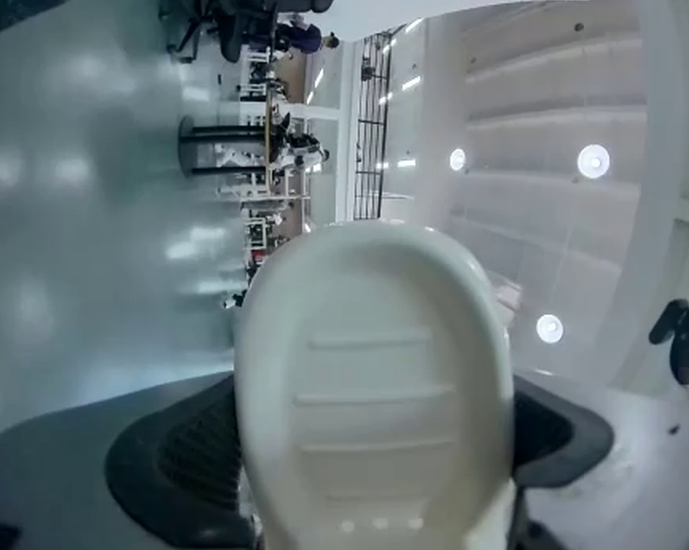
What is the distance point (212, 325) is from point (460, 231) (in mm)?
6610

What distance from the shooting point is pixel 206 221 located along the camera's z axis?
2781 millimetres

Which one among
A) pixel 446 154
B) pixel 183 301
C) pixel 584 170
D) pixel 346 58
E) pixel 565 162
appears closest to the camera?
pixel 183 301

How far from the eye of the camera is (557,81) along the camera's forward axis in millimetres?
3000

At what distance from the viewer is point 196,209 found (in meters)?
2.356

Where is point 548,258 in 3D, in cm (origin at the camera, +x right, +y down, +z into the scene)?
(430.8, -28.6, 407.2)

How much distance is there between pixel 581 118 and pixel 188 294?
6905 mm

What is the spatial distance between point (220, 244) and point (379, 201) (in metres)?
4.461

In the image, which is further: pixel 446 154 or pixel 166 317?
pixel 446 154

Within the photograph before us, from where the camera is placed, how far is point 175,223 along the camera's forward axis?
1.788m

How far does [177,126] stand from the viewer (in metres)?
1.580

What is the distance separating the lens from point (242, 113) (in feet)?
15.331

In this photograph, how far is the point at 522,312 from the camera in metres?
4.703

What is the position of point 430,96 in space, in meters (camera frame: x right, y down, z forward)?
(2.297, -4.981, 5.367)

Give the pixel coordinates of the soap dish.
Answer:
[376,431]

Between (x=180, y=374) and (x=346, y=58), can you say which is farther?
(x=346, y=58)

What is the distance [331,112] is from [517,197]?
16.340ft

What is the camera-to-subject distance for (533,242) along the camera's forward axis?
4.386 metres
